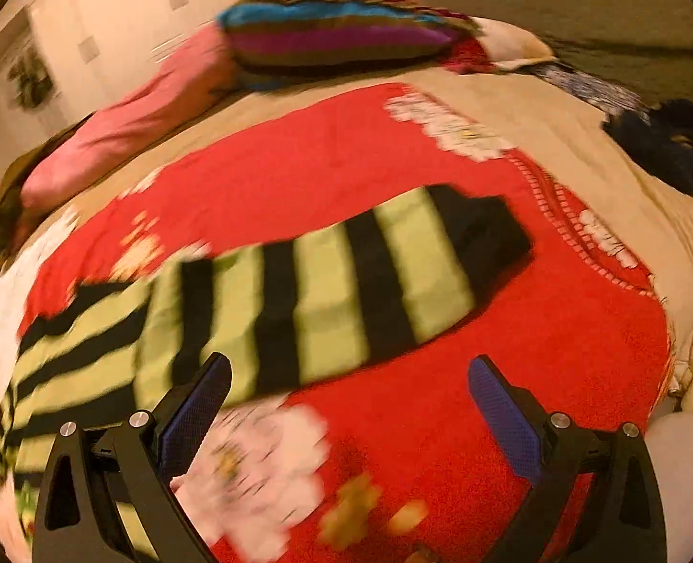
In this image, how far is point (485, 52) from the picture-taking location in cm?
50.0

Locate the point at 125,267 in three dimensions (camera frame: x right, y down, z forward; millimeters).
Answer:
(-300, -17, 315)

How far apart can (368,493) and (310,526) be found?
0.044 metres

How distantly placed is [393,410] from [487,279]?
0.115 metres

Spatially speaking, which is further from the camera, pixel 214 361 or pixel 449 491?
pixel 449 491

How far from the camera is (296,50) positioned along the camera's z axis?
490 mm

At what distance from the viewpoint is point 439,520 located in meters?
0.124

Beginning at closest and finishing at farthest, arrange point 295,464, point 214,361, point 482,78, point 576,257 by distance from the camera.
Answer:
point 214,361, point 295,464, point 576,257, point 482,78

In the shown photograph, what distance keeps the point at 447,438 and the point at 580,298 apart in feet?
0.512

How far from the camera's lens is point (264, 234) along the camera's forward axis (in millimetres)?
294

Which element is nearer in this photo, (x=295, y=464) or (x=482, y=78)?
(x=295, y=464)

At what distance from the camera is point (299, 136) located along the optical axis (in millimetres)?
396

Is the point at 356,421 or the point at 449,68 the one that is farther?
the point at 449,68

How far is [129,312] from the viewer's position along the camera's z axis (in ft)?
0.860

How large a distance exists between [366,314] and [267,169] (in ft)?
0.842

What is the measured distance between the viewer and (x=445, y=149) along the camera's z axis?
1.071 ft

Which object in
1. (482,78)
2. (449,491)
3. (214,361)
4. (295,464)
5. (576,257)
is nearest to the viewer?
(214,361)

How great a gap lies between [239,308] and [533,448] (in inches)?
9.19

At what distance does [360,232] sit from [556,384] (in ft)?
0.672

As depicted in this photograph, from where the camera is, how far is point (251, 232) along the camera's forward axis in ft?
0.981

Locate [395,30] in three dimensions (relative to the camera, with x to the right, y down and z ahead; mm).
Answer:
(110, -567, 477)

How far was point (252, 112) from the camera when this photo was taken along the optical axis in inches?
21.71

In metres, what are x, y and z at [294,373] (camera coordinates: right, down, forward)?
(-0.036, 0.064, 0.197)
